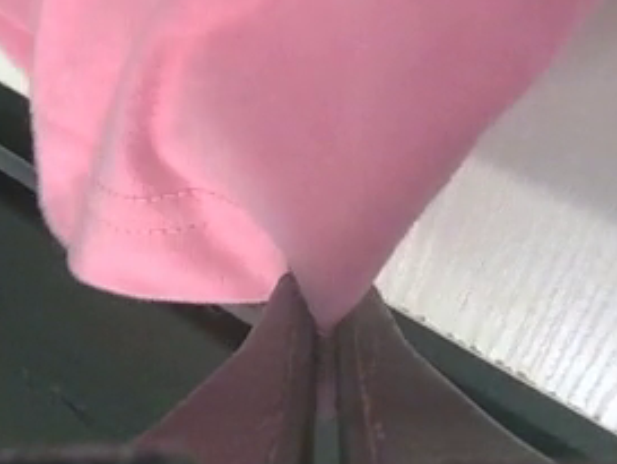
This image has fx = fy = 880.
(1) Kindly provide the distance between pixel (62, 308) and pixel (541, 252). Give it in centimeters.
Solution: Around 15.3 centimeters.
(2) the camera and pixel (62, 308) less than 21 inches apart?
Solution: yep
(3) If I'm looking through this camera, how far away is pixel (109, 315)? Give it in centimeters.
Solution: Somewhere near 26.3 centimeters.
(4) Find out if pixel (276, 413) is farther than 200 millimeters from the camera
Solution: nope
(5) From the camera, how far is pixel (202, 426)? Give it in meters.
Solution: Somewhere near 0.085 meters.
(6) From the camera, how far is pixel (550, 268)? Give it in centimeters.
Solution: Somewhere near 18.4 centimeters.
